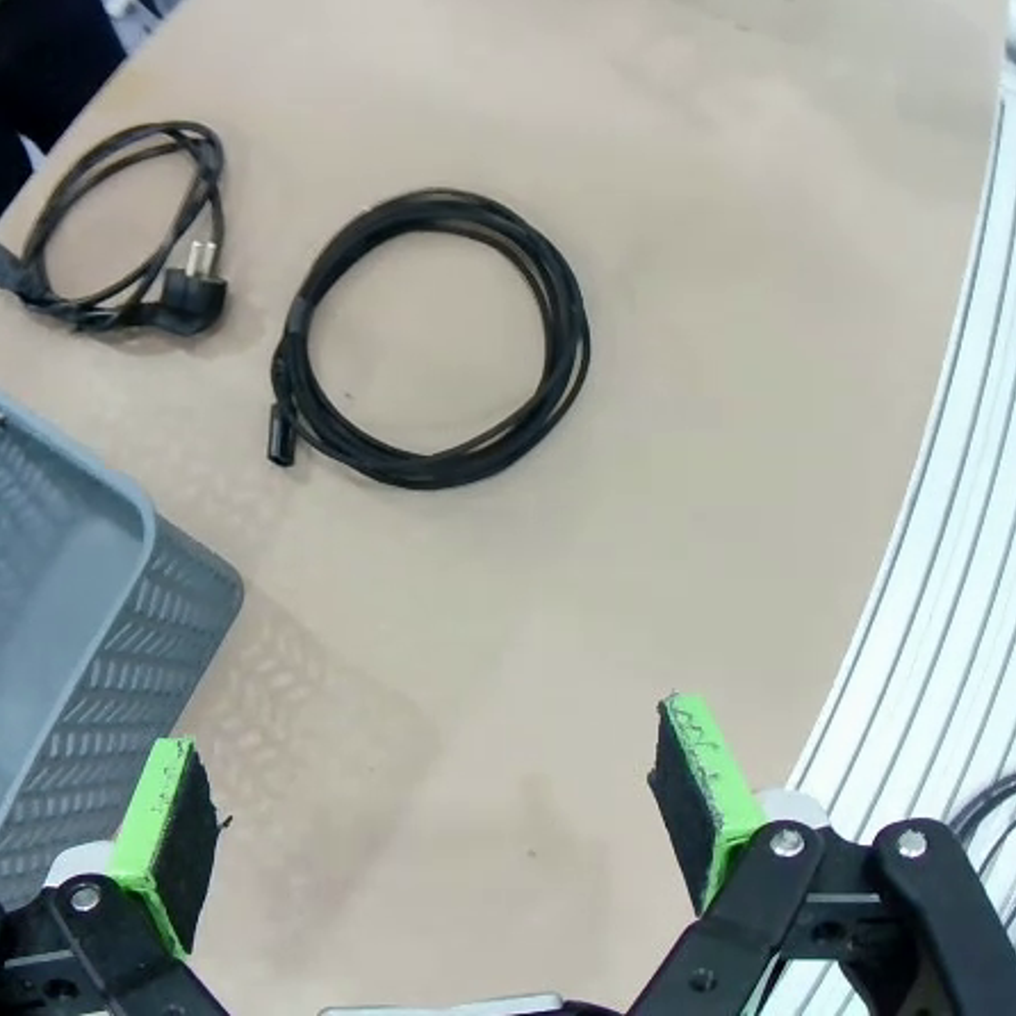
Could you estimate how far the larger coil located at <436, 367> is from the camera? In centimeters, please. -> The camera is 43.1 cm from the larger coil located at <436, 367>.
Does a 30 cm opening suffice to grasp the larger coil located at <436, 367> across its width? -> Yes
